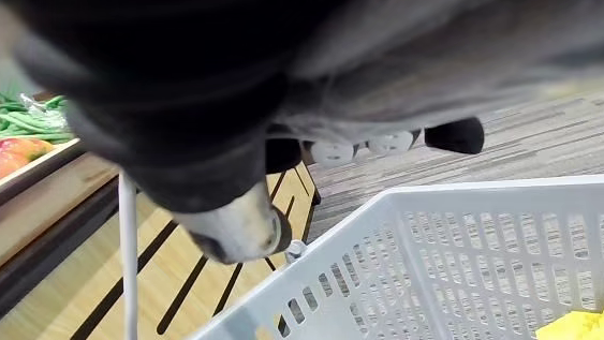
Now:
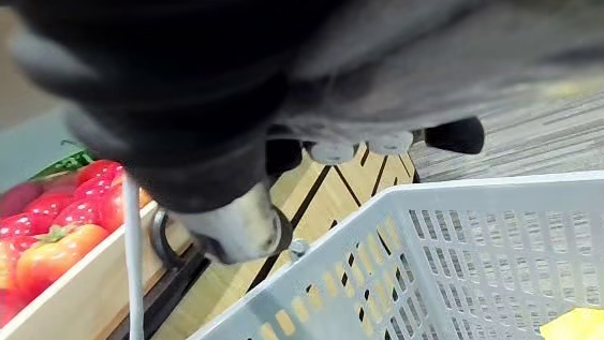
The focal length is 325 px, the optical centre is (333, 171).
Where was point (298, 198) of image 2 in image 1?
hidden
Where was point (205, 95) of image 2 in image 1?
on the gripper
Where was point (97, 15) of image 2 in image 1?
on the gripper
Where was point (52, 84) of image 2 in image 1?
on the gripper
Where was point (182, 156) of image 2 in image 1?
on the gripper
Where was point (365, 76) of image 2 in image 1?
on the gripper
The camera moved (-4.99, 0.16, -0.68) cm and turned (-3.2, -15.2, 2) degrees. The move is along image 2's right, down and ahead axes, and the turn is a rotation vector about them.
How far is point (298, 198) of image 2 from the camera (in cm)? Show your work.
Match in image 1: hidden, so can't triangulate
Depth by eye: about 73.0 cm
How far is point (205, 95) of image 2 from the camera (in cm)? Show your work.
Match in image 1: it moves with the camera, so can't triangulate
Depth by eye: about 5.6 cm
